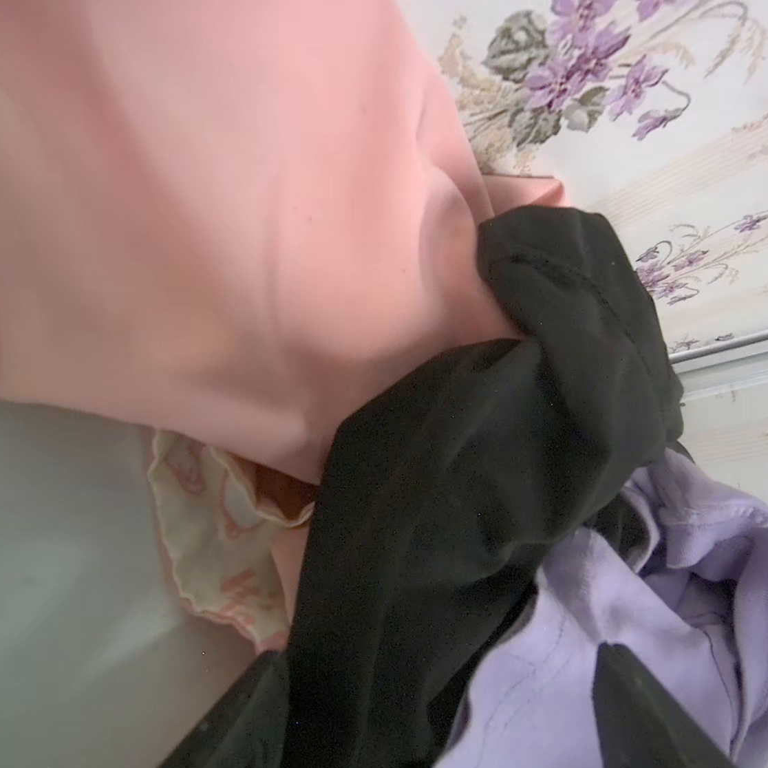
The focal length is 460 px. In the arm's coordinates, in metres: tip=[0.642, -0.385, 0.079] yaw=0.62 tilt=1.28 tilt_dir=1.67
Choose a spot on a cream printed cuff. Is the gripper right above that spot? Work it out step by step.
Cream printed cuff: pixel (209, 544)
Where the gripper would land: (383, 676)
Error right in the picture ≈ -0.020 m
Error up in the picture ≈ 0.028 m
Picture right, in the arm's axes = (cos(yaw), sin(yaw)) = (cos(0.62), sin(0.62)) = (0.814, 0.581)
Picture up, in the arm's axes = (-sin(yaw), cos(yaw)) = (-0.581, 0.814)
Move = error right × picture right + error up × picture up = -0.020 × (0.814, 0.581) + 0.028 × (-0.581, 0.814) = (-0.033, 0.011) m
Goal = tip + move = (0.642, -0.385) + (-0.033, 0.011) = (0.609, -0.374) m
Distance to move = √((-0.033)² + 0.011²) = 0.035 m
Lined up (within 0.02 m)? 0.035 ≥ 0.02, so no
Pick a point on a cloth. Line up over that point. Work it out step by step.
Cloth: pixel (474, 465)
Where the gripper would land: (383, 676)
Error right in the picture ≈ 0.005 m
Error up in the picture ≈ 0.043 m
Picture right, in the arm's axes = (cos(yaw), sin(yaw)) = (cos(0.62), sin(0.62)) = (0.814, 0.581)
Picture up, in the arm's axes = (-sin(yaw), cos(yaw)) = (-0.581, 0.814)
Move = error right × picture right + error up × picture up = 0.005 × (0.814, 0.581) + 0.043 × (-0.581, 0.814) = (-0.021, 0.038) m
Goal = tip + move = (0.642, -0.385) + (-0.021, 0.038) = (0.621, -0.347) m
Distance to move = √((-0.021)² + 0.038²) = 0.043 m
Lined up before moving (within 0.02 m)? 0.043 ≥ 0.02, so no
